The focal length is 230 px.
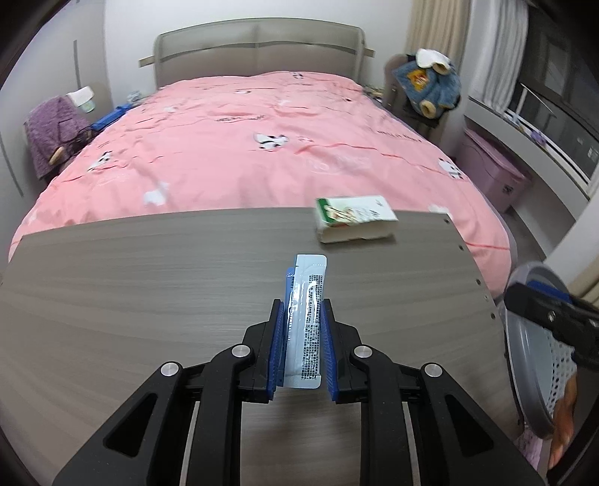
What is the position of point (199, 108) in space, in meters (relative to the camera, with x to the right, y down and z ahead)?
(-0.423, -0.617, 0.754)

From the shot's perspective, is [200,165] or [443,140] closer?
[200,165]

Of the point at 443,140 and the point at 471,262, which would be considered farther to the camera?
the point at 443,140

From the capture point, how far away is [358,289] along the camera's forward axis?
197 millimetres

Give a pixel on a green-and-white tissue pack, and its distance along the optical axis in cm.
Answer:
(355,218), 21.4 cm

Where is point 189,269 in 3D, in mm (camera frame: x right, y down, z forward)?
(-103, 13, 196)

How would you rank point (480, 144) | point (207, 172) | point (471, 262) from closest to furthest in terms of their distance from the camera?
point (471, 262)
point (207, 172)
point (480, 144)

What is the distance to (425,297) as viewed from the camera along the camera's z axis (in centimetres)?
19.6

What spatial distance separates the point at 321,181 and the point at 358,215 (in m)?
0.22

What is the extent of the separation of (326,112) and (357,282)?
2.571 ft

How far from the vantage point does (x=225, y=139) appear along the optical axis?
505 millimetres

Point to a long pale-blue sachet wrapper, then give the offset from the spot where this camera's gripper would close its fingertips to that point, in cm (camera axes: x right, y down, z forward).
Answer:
(310, 269), offset (0.6, -2.6, 1.0)

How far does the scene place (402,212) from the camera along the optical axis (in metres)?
0.27

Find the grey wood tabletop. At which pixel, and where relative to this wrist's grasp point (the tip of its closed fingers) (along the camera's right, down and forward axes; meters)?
[150,280], offset (-0.142, -0.011, 0.054)

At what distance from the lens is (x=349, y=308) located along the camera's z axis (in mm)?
185

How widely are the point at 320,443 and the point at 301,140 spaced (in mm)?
555

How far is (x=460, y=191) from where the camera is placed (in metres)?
0.49

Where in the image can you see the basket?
[523, 359]

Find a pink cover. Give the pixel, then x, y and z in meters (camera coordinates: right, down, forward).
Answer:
[261,149], at (-0.089, -0.241, 0.480)

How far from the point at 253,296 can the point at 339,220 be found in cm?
10.2

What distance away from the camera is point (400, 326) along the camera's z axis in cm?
17.7

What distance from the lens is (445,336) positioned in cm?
17.1

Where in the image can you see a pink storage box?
(493,176)
